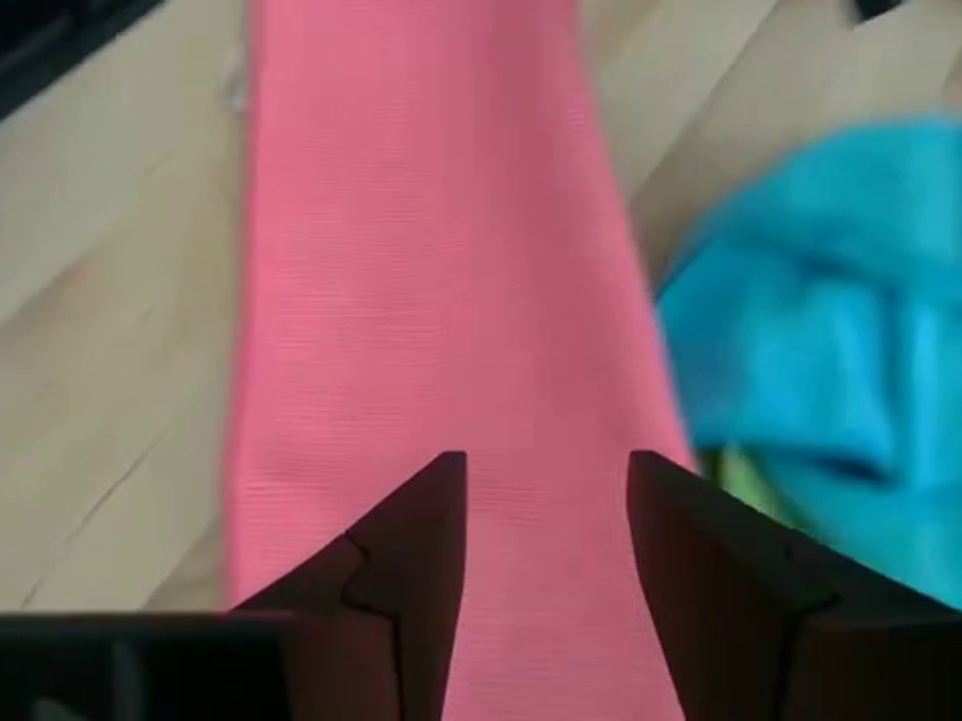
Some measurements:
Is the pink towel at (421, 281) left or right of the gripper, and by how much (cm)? 3.7cm to the left
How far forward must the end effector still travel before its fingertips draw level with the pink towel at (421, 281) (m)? about 0.125m
